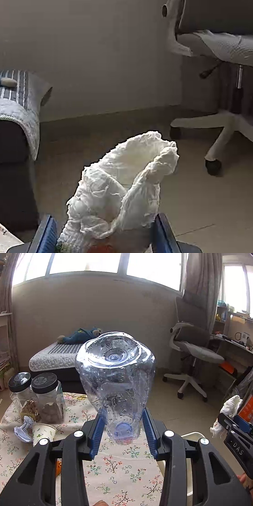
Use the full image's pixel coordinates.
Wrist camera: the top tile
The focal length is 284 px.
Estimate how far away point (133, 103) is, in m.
1.384
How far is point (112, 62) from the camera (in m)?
1.261
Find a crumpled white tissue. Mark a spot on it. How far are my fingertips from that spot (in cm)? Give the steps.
Where the fingertips would meet: at (108, 232), depth ~ 12.9 cm
Crumpled white tissue: at (119, 202), depth ~ 10.8 cm
Ahead = object depth - fingertip depth = 10.8 - 12.9 = -2.1 cm
Right of the fingertips ~ 0.4 cm
Down from the fingertips ~ -1.8 cm
Distance = sqrt(ahead**2 + right**2 + down**2) = sqrt((-2.1)**2 + 0.4**2 + (-1.8)**2) = 2.8 cm
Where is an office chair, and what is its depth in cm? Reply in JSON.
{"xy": [234, 46], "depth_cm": 75.5}
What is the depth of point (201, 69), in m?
1.278
